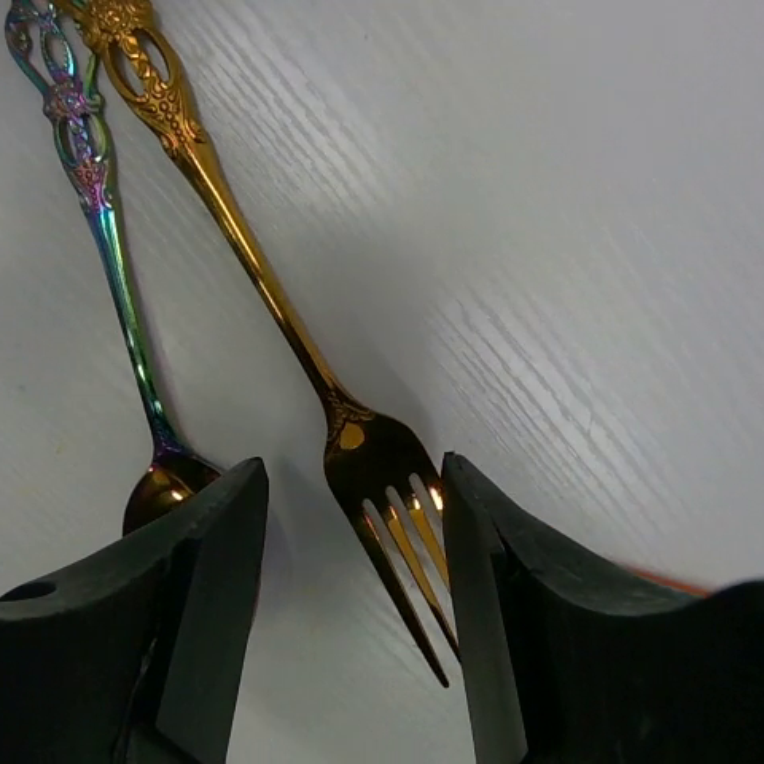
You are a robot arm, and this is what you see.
From the wrist camera's view, if the gripper slides left, is it moving toward or away from the spoon near [179, 473]?
1: away from
2: toward
2: toward
Reading the image from its left edge, does the gold utensil near [374, 454] come later than the spoon near [179, 473]?
1: no
2: yes
2: yes
